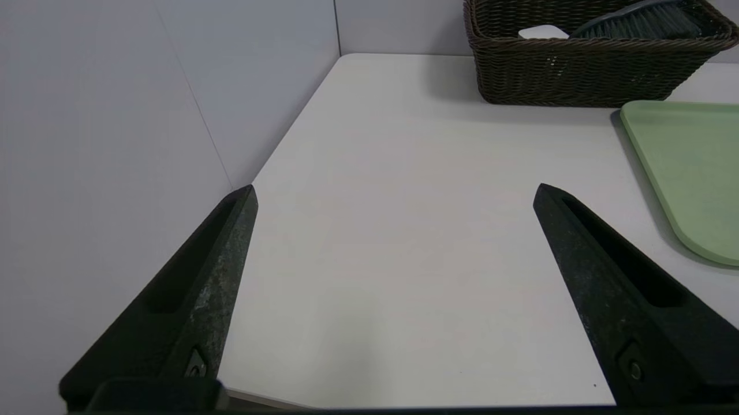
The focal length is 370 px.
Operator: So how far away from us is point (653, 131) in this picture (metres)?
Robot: 0.440 m
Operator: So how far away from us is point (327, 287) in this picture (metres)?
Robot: 0.329 m
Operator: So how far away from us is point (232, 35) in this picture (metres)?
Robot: 0.391 m
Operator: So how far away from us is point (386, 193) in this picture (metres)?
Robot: 0.411 m
